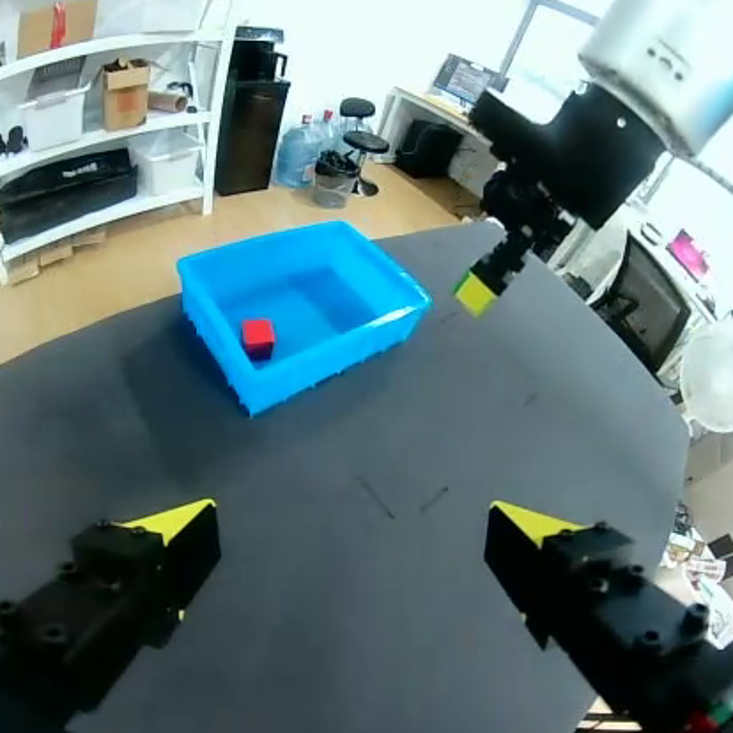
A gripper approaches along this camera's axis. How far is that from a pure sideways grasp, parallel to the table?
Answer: Around 48°
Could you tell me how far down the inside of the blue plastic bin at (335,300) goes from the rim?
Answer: Around 2.7 inches
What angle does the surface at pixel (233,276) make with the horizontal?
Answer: Around 86°
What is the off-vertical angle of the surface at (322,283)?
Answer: Around 87°
